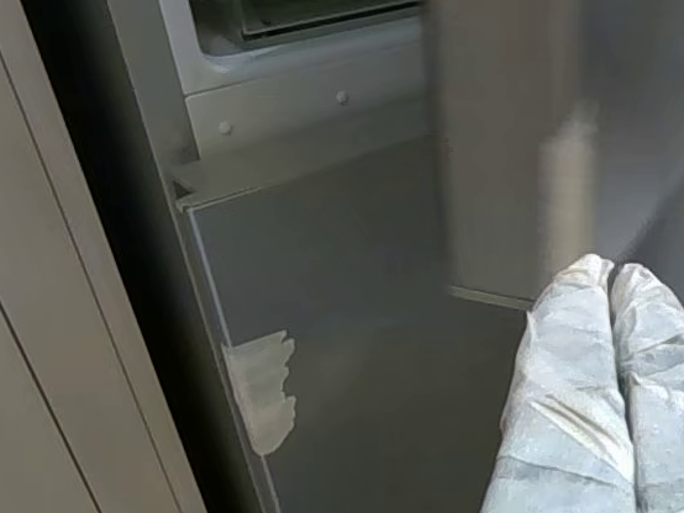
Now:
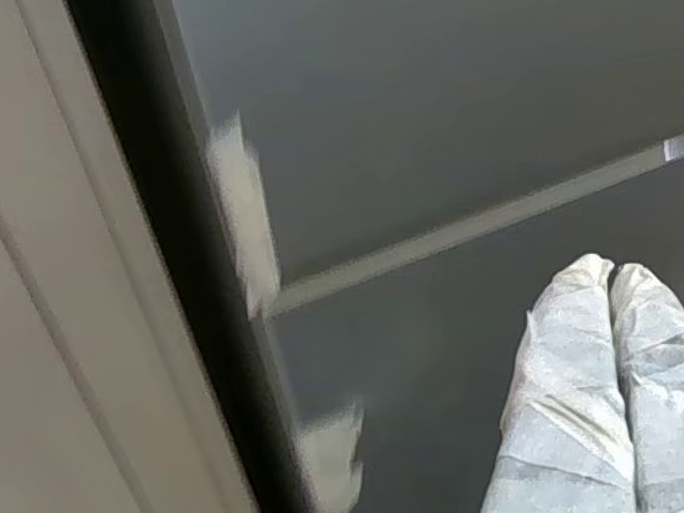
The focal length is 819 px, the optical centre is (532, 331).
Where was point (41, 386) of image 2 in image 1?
out of view
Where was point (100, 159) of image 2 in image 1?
[28, 60]
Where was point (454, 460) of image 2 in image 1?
[393, 393]
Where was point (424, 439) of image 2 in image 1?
[361, 366]
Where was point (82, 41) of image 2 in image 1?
out of view
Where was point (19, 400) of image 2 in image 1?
out of view
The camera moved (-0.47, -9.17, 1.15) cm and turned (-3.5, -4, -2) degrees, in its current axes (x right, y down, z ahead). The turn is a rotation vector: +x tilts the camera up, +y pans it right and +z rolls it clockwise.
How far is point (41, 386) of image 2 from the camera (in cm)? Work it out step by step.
Same point in image 1: out of view, so can't triangulate
Estimated depth ≈ 48.8 cm
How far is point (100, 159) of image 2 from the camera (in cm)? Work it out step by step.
Same point in image 1: (28, 60)
Lens distortion: small
Corrected for the turn = (28, 60) rotated by (3.5, 4, 2) degrees = (104, -1)
Parallax in y = -1 − 159 = -160 px
Pixels from centre = -1 − 331 = -332 px
Depth = (focal length × move down − pixels from centre × move ahead) / parallax = (819 × (-9.17) − (-332) × 1.15) / (-160) = (-7510.23 − (-381.8)) / (-160) = -7128.43 / (-160) = 44.6 cm
